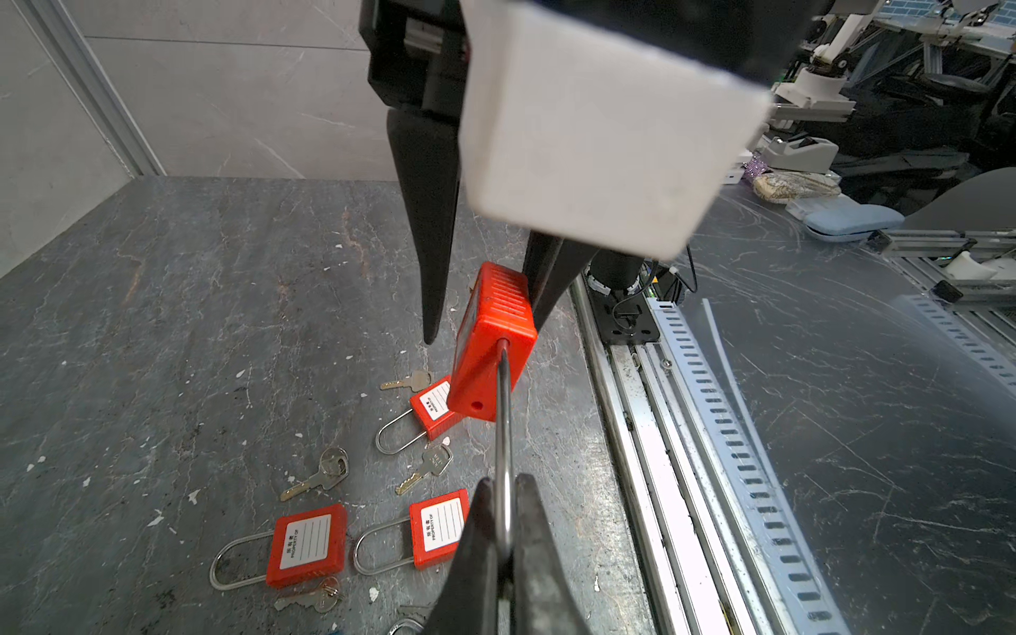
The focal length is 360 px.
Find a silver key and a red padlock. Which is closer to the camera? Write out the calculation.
Silver key: pixel (323, 598), depth ~ 24.9 cm
Red padlock: pixel (499, 314), depth ~ 11.4 cm
Comparison: 11.4 < 24.9
Answer: red padlock
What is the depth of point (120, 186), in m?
0.601
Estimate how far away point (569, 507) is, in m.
0.297
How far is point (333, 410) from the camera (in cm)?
34.3
